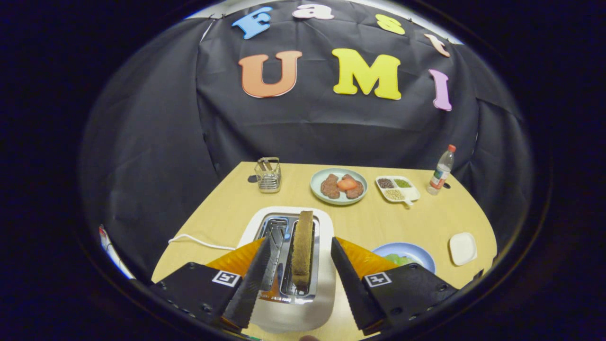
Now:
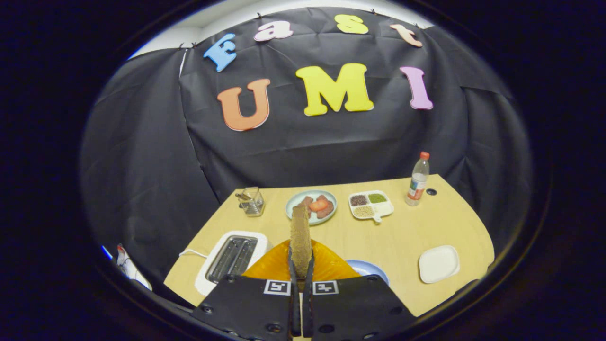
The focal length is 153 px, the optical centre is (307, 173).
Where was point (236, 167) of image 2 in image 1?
[246, 137]
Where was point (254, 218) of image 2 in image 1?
[269, 195]
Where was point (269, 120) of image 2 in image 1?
[293, 90]
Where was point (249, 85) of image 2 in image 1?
[278, 54]
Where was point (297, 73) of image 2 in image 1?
[333, 51]
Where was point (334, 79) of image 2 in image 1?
[369, 65]
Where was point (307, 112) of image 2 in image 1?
[336, 90]
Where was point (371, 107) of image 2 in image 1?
[398, 97]
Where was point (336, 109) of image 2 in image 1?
[366, 92]
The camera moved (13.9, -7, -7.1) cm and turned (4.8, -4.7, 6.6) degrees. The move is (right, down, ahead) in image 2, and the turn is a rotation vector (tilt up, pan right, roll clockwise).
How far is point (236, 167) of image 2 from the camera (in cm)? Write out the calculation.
In image 1: (246, 137)
Lens distortion: too large to triangulate
Depth by eye: about 82.3 cm
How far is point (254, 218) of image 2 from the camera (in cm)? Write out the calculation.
In image 1: (269, 195)
Lens distortion: too large to triangulate
Depth by eye: about 55.7 cm
